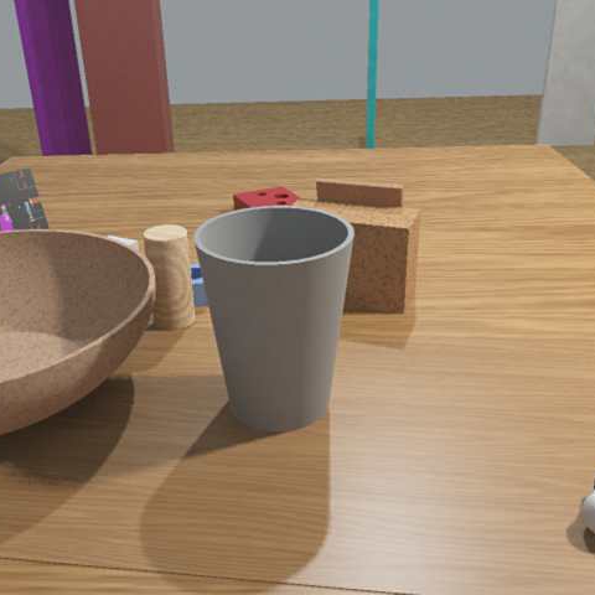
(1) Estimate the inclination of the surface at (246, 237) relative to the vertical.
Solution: 7 degrees
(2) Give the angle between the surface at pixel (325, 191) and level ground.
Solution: 77 degrees
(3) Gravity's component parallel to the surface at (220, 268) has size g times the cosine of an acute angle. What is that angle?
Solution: 7 degrees
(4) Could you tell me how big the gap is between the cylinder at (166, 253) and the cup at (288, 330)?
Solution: 8.0 cm
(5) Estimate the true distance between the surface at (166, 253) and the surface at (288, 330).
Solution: 15.6 cm
